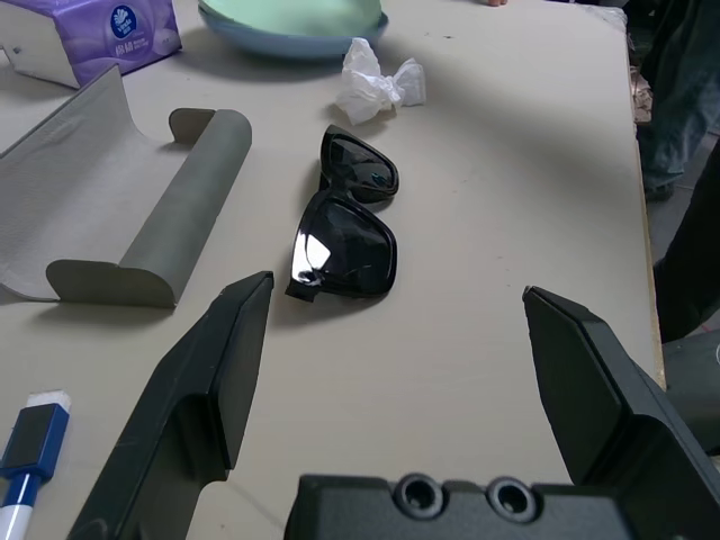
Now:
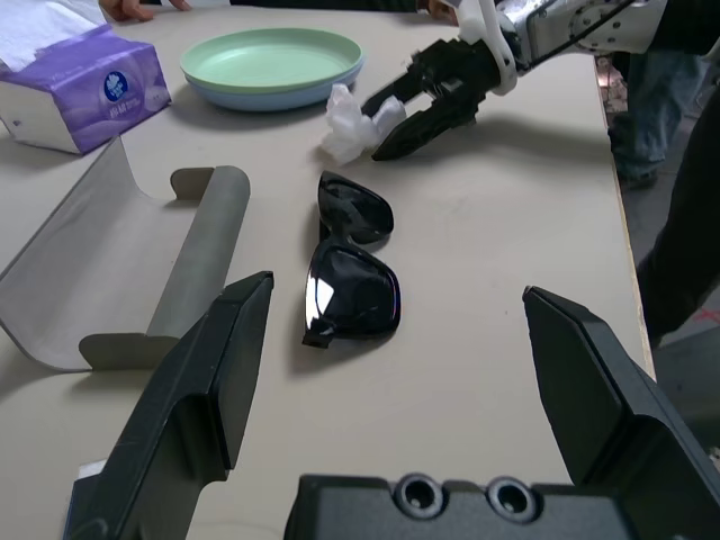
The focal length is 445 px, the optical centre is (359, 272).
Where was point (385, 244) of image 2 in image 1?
[387, 206]
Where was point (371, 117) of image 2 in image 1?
[390, 77]
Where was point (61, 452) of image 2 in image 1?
[15, 381]
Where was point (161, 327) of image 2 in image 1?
[136, 260]
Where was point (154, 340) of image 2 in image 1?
[127, 271]
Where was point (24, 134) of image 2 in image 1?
[23, 63]
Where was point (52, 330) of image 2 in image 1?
[22, 255]
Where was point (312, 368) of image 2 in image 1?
[296, 321]
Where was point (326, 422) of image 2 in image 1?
[303, 378]
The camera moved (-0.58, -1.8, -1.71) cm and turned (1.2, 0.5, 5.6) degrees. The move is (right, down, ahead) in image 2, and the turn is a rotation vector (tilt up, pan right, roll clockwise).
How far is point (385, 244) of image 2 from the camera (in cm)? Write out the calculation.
Same point in image 1: (387, 206)
Lens distortion: small
Without the rotation = (387, 206) rotated by (-1.2, -0.5, -5.6) degrees = (377, 213)
Parallax in y = 213 - 244 = -31 px
Pixels from centre = 213 - 272 = -59 px
Depth = (focal length * move down - pixels from centre * move ahead) / parallax = (445 * (-1.8) - (-59) * (-1.71)) / (-31) = (-801 - 100.89) / (-31) = -901.89 / (-31) = 29.1 cm
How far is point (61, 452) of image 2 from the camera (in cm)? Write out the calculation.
Same point in image 1: (15, 381)
Lens distortion: small
Without the rotation = (15, 381) rotated by (-1.2, -0.5, -5.6) degrees = (20, 425)
Parallax in x = 20 - 61 = -41 px
Pixels from centre = 20 - 359 = -339 px
Depth = (focal length * move right - pixels from centre * move ahead) / parallax = (445 * (-0.58) - (-339) * (-1.71)) / (-41) = (-258.1 - 579.69) / (-41) = -837.79 / (-41) = 20.4 cm
